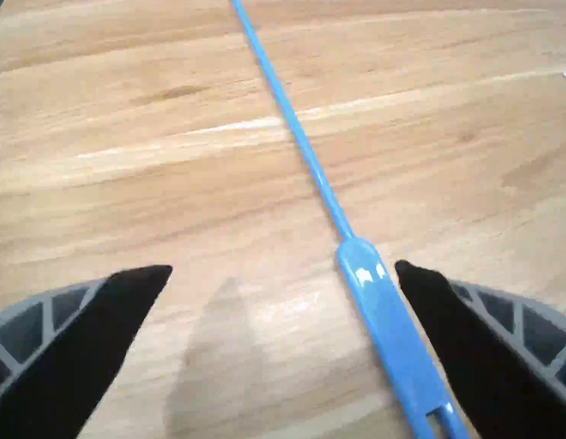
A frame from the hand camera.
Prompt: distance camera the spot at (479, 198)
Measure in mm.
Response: 214 mm

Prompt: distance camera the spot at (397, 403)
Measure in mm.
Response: 155 mm

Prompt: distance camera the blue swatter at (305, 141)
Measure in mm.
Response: 221 mm

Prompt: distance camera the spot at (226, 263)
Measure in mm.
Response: 180 mm

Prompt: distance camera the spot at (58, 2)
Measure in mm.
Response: 283 mm

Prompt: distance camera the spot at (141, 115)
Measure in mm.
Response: 222 mm

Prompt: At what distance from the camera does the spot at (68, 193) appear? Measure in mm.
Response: 190 mm

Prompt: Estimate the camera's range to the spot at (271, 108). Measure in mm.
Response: 235 mm

